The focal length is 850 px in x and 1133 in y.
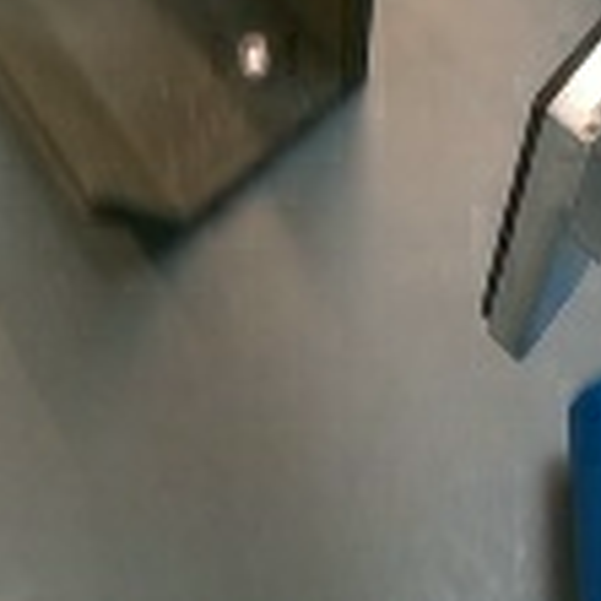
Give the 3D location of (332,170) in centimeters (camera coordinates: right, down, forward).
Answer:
(1.0, -3.2, 27.3)

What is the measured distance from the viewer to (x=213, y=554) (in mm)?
223

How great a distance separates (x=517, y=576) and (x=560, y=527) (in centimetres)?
1.6

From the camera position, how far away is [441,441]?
23.6cm

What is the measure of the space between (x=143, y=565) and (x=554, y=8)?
0.20m

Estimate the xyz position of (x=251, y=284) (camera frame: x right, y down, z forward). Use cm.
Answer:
(-1.5, -0.4, 25.6)

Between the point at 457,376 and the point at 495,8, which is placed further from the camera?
the point at 495,8

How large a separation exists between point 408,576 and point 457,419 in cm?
3.7

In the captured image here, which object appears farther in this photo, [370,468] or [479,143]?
[479,143]

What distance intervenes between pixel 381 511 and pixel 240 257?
73mm

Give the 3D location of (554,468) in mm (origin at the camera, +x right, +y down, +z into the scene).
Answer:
(69, 34, 234)

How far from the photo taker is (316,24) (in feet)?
0.92

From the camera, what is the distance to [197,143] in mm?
268

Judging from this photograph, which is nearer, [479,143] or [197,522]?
[197,522]

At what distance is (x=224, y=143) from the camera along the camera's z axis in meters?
0.27

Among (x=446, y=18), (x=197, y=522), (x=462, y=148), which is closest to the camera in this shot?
(x=197, y=522)

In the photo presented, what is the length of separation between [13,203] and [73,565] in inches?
3.69

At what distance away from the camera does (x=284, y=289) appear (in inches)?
10.03

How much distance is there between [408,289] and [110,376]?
3.54 inches

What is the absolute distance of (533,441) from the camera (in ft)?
0.78

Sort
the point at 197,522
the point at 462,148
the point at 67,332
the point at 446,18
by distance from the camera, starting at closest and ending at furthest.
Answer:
1. the point at 197,522
2. the point at 67,332
3. the point at 462,148
4. the point at 446,18

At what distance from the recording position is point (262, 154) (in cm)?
26.8

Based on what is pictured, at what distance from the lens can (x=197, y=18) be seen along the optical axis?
289mm
